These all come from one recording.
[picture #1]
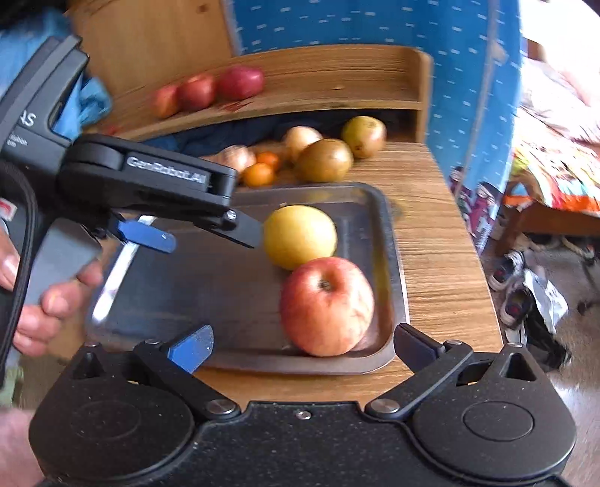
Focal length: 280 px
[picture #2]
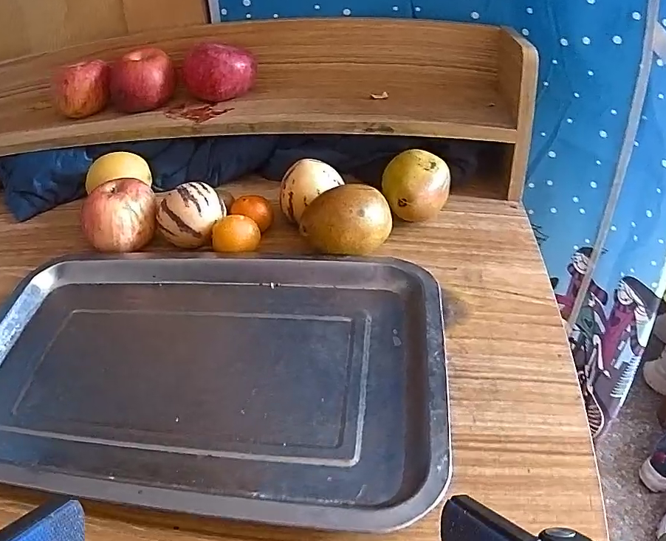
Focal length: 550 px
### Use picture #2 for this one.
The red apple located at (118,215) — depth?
Roughly 391 mm

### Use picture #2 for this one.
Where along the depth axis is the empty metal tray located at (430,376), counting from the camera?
Roughly 287 mm

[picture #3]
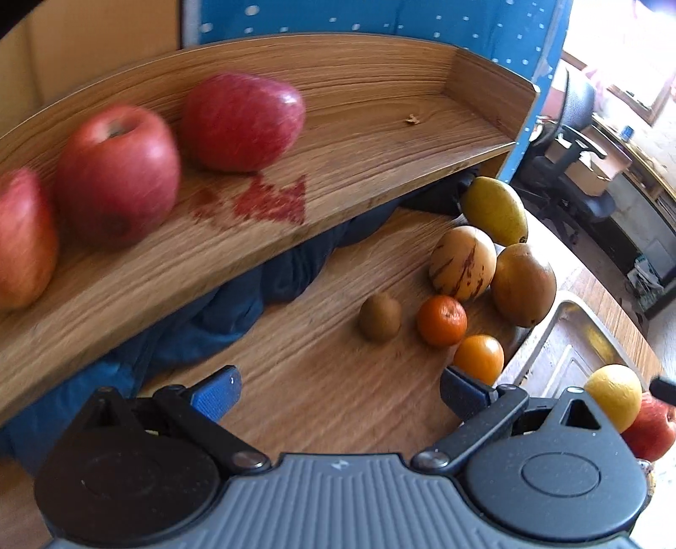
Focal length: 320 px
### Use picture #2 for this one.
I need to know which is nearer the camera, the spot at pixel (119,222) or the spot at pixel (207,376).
The spot at pixel (207,376)

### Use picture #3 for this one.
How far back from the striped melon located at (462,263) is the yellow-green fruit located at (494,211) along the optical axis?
Roughly 43 mm

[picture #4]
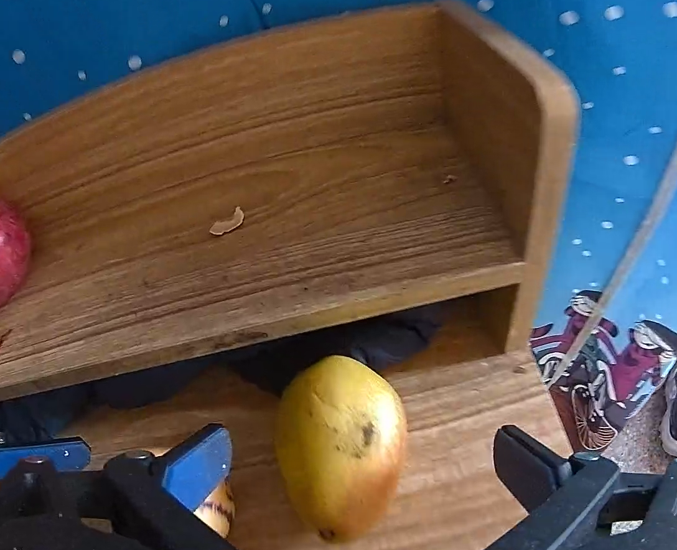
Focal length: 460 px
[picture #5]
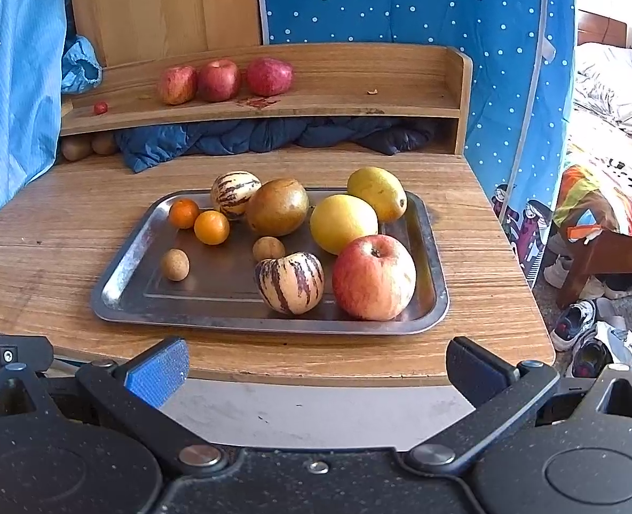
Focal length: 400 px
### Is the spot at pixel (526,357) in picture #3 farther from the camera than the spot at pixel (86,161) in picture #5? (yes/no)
No

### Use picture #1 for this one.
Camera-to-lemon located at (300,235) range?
Roughly 215 mm

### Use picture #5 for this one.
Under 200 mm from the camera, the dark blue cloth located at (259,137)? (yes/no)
No

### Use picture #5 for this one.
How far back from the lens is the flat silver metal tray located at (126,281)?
Roughly 350 mm

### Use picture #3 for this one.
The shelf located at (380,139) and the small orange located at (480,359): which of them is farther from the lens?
The shelf

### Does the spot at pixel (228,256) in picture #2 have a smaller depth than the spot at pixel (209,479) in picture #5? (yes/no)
No

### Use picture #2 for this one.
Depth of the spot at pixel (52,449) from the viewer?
Roughly 266 mm

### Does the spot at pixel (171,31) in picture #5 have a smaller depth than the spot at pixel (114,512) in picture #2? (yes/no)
No

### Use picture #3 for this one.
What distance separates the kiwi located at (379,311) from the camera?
Roughly 184 mm

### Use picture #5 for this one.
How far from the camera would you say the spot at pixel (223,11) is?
Roughly 527 mm

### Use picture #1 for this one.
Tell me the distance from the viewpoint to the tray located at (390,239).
Roughly 239 mm

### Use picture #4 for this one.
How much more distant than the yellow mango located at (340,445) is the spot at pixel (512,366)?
Roughly 58 mm

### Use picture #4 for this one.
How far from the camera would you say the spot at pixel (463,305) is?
Roughly 234 mm

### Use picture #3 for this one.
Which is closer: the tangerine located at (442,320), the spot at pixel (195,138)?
The spot at pixel (195,138)

